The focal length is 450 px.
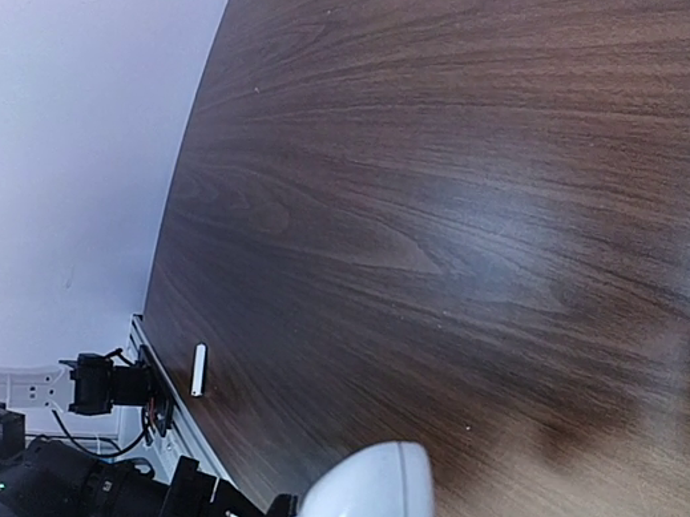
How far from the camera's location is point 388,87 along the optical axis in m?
0.322

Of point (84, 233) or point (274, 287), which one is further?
point (84, 233)

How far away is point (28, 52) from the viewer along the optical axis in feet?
1.927

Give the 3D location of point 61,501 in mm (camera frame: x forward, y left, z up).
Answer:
(201, 166, -141)

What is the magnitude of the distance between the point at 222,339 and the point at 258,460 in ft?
0.479

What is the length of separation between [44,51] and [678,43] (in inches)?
33.51

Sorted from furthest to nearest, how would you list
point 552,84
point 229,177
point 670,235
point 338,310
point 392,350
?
point 229,177 → point 338,310 → point 392,350 → point 552,84 → point 670,235

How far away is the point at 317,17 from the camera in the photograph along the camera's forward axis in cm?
43.1

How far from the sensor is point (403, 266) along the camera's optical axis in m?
0.282

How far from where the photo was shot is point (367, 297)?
0.996ft

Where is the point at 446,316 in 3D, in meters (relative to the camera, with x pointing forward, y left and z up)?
(0.249, -0.057, -0.033)

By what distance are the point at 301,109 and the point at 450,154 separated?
0.668 ft

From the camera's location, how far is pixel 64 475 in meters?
0.225

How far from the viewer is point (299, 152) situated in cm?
40.6

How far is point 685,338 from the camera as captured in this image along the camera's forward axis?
14.7 centimetres

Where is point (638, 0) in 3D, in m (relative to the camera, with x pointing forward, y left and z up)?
(0.174, -0.153, 0.135)

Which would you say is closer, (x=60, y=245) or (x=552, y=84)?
(x=552, y=84)

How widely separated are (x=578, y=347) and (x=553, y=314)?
0.021m

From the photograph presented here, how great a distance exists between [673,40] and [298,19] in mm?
408

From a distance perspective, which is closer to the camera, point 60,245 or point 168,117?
point 60,245

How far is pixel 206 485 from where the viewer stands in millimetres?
256

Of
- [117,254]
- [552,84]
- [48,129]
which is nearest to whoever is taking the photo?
[552,84]

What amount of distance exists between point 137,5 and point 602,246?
0.838 metres
